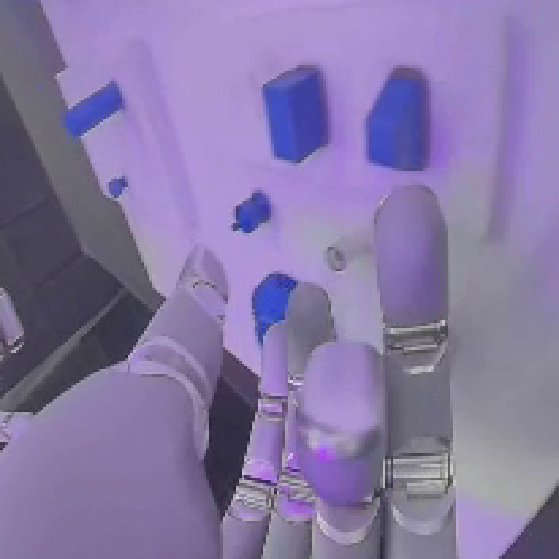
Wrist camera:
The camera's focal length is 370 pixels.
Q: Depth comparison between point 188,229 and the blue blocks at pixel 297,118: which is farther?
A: point 188,229
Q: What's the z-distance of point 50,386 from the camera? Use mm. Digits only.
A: 1037
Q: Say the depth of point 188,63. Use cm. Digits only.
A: 18.0
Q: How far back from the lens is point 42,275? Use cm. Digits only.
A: 109.3
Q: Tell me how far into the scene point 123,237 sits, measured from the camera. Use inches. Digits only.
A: 18.0
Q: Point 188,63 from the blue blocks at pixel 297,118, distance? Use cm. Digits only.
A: 8.6
